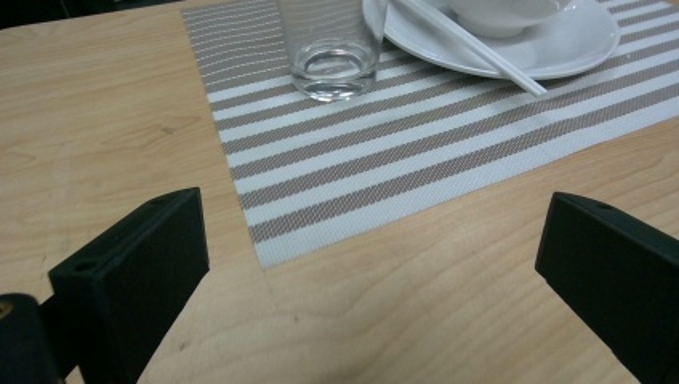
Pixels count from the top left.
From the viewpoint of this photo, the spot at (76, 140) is 22.4 cm away.
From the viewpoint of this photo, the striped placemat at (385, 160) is 20.9 cm away.
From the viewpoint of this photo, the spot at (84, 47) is 29.7 cm away.
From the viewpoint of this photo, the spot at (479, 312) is 15.2 cm away.
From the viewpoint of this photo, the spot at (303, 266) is 16.6 cm away.
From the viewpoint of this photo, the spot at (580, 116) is 23.5 cm away.
